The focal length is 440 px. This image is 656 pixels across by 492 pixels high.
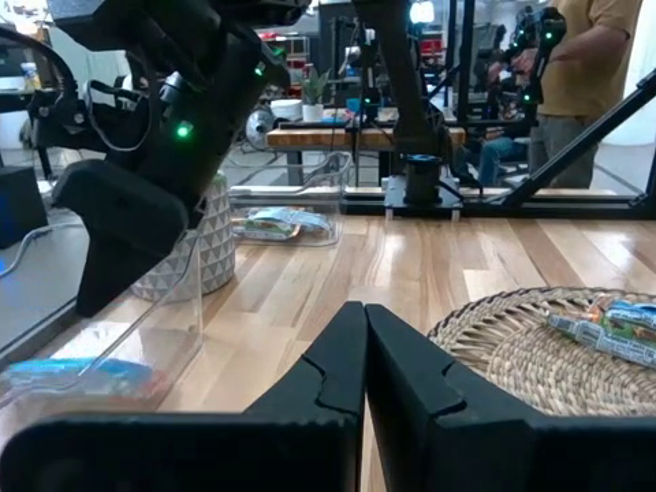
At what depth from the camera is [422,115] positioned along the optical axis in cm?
64.5

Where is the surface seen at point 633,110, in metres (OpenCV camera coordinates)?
(0.447, -0.199, 0.641)

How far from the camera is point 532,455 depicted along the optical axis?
3.6 cm

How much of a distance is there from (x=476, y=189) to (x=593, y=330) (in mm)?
461

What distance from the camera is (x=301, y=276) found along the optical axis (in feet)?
1.82

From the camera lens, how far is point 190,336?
43.4 cm

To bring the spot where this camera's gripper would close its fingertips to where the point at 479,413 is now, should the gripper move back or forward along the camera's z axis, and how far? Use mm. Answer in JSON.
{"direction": "back", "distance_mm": 52}

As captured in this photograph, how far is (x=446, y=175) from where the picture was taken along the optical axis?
2.642 feet

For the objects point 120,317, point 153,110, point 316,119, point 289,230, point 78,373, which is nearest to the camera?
point 153,110

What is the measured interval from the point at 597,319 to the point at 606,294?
9.6cm

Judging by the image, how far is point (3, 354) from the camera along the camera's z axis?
39.9cm

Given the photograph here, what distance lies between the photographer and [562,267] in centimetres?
55.0

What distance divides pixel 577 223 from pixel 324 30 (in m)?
3.26

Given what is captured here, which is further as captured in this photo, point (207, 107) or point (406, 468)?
point (207, 107)

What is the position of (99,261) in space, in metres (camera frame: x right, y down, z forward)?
(-0.140, 0.010, 0.269)

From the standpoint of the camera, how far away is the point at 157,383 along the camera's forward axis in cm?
35.4

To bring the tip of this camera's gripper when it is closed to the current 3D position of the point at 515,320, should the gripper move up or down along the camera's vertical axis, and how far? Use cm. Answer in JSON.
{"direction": "down", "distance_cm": 5.3}

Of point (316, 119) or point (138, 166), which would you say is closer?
point (138, 166)

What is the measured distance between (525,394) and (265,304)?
10.86 inches

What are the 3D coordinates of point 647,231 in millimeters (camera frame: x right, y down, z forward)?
(473, -21, 648)

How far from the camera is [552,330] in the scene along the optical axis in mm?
410

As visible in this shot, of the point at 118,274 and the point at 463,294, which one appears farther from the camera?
the point at 463,294

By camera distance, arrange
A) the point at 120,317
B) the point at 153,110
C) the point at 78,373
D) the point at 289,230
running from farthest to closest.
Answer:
1. the point at 289,230
2. the point at 120,317
3. the point at 78,373
4. the point at 153,110

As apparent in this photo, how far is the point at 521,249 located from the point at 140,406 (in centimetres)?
50.4

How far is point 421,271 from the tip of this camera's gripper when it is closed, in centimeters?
45.8

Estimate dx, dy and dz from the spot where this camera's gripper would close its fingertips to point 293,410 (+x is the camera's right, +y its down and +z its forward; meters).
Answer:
(-0.015, 0.002, -0.051)

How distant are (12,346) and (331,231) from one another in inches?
16.23
